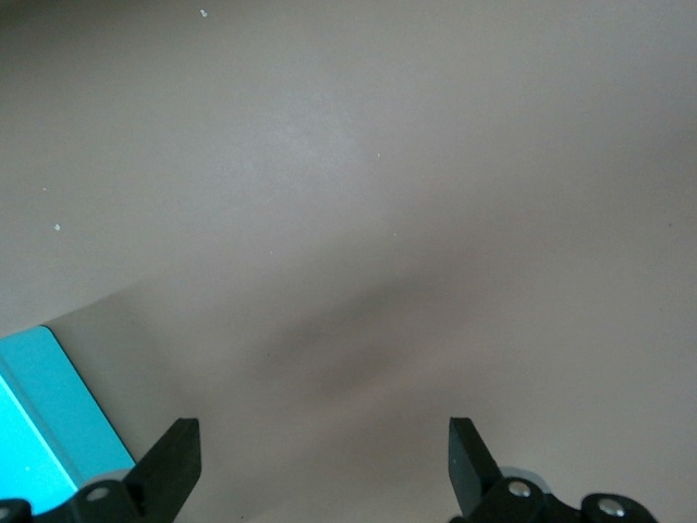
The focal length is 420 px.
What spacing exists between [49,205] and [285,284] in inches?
10.74

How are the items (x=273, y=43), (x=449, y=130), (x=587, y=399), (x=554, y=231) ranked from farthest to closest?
(x=587, y=399)
(x=554, y=231)
(x=449, y=130)
(x=273, y=43)

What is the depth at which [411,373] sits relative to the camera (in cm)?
53.0

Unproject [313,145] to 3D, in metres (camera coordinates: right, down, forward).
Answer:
(-0.043, -0.135, 0.472)

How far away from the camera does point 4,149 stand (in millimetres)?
447

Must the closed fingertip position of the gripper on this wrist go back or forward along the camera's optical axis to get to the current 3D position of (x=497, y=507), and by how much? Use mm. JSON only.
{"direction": "back", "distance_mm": 67}

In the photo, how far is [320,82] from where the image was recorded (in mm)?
461

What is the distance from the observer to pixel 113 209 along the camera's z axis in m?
0.467

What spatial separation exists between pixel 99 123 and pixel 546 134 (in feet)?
1.643

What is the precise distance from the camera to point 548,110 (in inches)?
19.18

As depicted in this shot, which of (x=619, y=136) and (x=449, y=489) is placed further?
(x=449, y=489)

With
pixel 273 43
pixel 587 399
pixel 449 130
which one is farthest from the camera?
pixel 587 399

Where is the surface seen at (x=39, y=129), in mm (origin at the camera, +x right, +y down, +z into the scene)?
(-333, -146, 446)

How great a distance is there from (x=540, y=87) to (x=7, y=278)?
0.643 m

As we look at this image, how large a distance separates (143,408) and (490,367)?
434 millimetres

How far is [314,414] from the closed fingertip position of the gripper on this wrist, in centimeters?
38.7

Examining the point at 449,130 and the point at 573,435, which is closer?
the point at 449,130

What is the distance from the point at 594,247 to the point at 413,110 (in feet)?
0.923

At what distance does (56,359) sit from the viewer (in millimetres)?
469

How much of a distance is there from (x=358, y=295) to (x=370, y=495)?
27.2 centimetres

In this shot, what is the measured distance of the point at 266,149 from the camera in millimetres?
469

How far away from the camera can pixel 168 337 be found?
1.630 feet

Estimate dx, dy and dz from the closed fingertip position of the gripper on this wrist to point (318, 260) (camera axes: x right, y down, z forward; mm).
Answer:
(-29, -68, 331)

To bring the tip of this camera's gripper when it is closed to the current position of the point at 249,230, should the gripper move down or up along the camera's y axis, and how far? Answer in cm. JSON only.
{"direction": "up", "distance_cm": 10.3}

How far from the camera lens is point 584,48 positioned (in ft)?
1.570

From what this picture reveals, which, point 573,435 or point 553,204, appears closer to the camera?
point 553,204

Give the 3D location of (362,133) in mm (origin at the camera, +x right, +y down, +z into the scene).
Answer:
(12, -149, 474)
